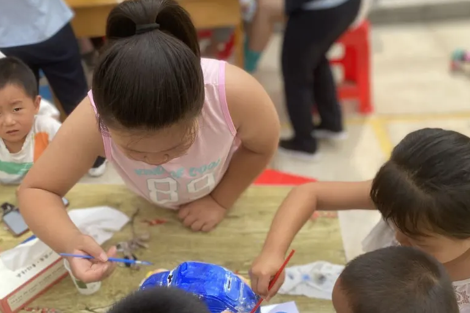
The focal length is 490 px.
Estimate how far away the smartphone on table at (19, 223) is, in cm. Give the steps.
Edges: (0, 209), (69, 203)
Real span ~ 19.9 cm
Span in the image = sqrt((69 - 0)**2 + (209 - 203)**2) = 69 px
Distance = focal length * real span / span in the image = 490 * 19.9 / 69 = 141.3 cm
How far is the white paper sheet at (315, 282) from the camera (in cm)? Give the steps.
Edges: (285, 270), (338, 276)
Real span ~ 13.1 cm
Span in the image = sqrt((338 - 285)**2 + (276 - 270)**2) = 53 px
Distance = focal length * real span / span in the image = 490 * 13.1 / 53 = 121.1 cm
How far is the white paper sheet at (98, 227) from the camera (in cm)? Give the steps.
Edges: (69, 218), (129, 218)
Real span ~ 17.0 cm
Span in the image = 129 - 69 = 60 px
Distance = focal length * real span / span in the image = 490 * 17.0 / 60 = 138.8 cm
